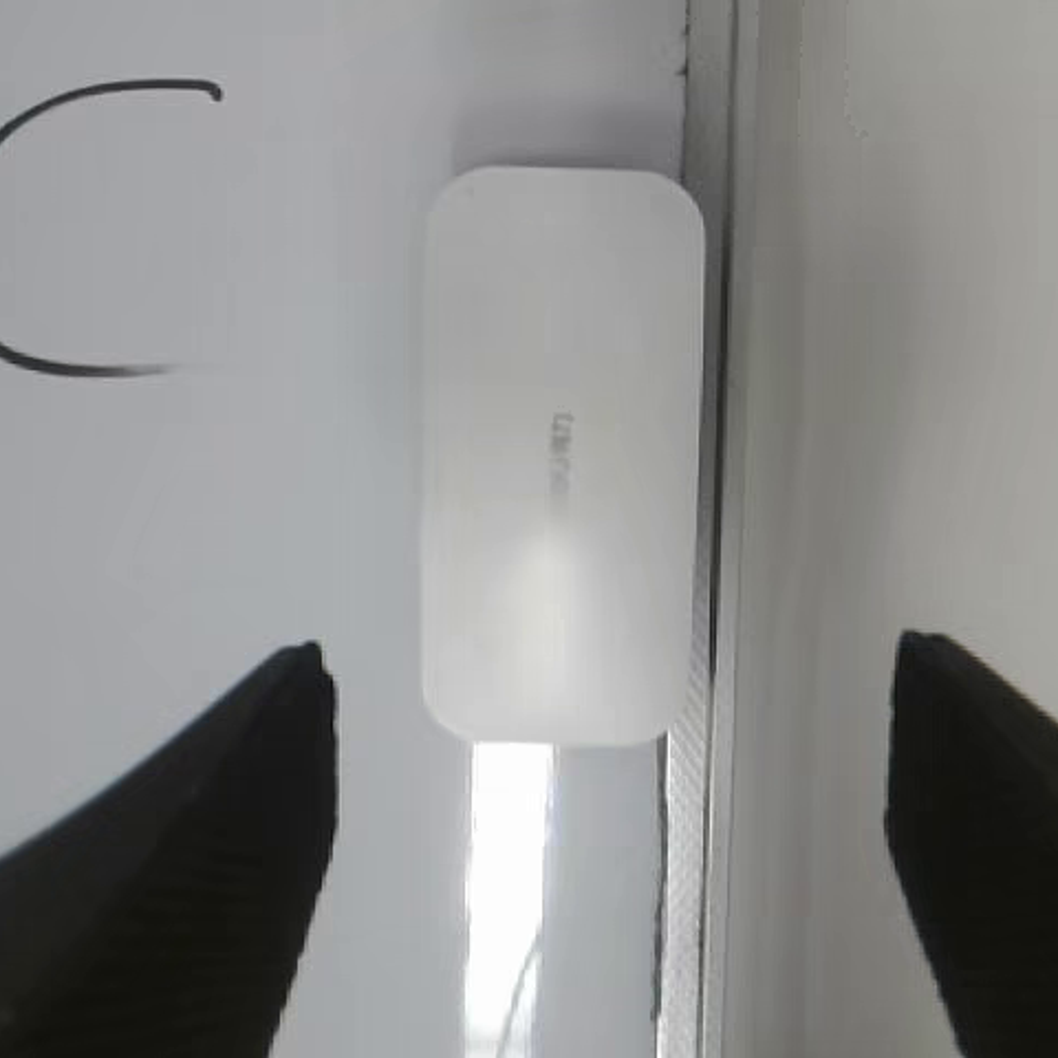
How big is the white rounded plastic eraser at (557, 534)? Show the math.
Real span ≈ 13.1 cm
Edges: (553, 743), (566, 170)
Span in pixels = sqrt((566 - 553)^2 + (743 - 170)^2) = 573 px
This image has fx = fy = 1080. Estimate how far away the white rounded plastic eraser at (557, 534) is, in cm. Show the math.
Depth = focal length * real span / span in pixels = 1080 * 13.1 / 573 = 24.7 cm
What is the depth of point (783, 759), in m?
0.28
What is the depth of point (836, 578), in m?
0.28
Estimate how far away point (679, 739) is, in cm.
27.0
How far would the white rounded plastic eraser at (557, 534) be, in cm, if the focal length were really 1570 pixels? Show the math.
Depth = focal length * real span / span in pixels = 1570 * 13.1 / 573 = 35.9 cm
